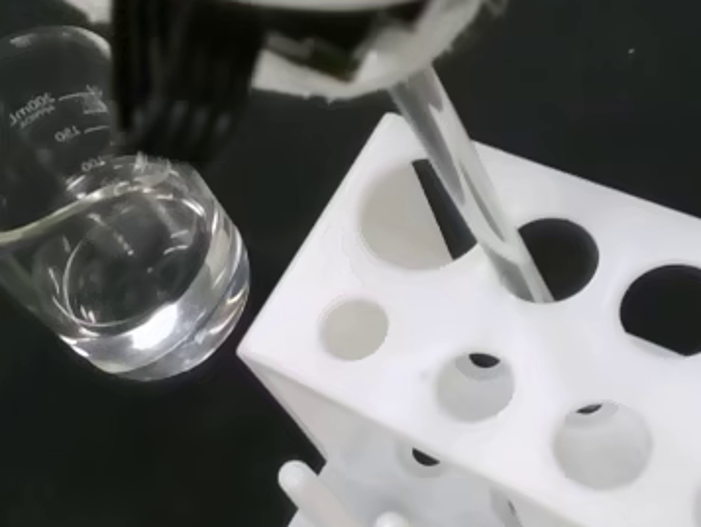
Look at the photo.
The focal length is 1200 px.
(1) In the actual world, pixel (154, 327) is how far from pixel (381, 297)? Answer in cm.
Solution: 10.6 cm
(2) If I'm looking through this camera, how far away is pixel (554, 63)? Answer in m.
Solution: 0.396 m
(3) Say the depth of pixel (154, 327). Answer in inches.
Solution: 14.0 in
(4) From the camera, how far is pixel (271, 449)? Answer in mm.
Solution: 359 mm
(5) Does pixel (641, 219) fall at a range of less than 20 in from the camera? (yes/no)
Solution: yes
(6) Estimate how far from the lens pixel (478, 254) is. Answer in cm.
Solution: 27.0 cm
